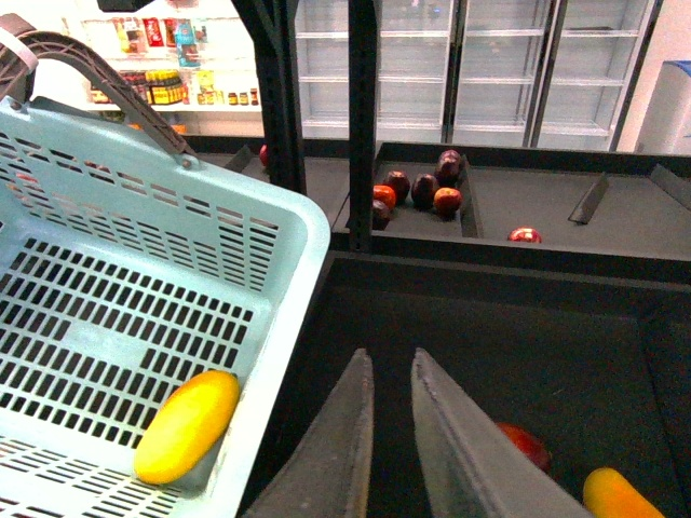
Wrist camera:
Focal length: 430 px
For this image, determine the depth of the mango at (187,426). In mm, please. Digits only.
378
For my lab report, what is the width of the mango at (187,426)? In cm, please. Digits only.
5.9
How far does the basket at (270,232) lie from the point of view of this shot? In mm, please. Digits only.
370
